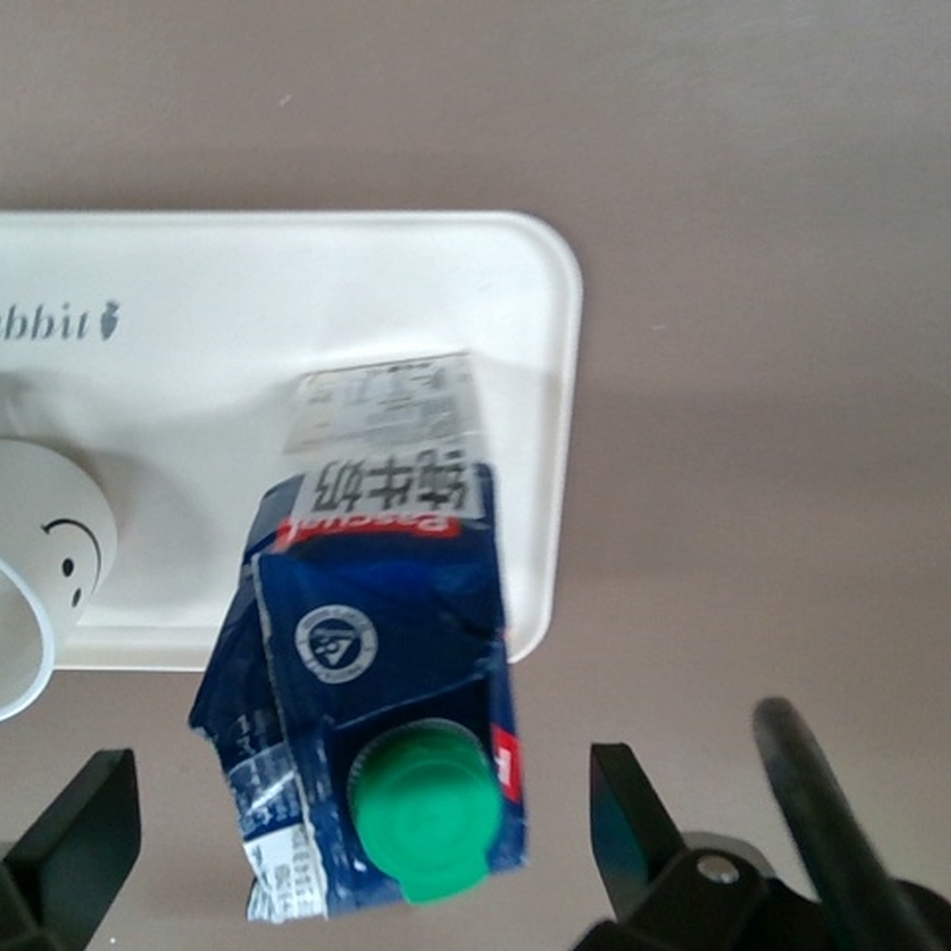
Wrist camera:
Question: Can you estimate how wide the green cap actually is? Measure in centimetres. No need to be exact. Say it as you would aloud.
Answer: Three centimetres

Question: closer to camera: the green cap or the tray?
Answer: The green cap

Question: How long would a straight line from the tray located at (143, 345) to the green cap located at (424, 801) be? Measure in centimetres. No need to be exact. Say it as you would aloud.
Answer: Twenty-four centimetres

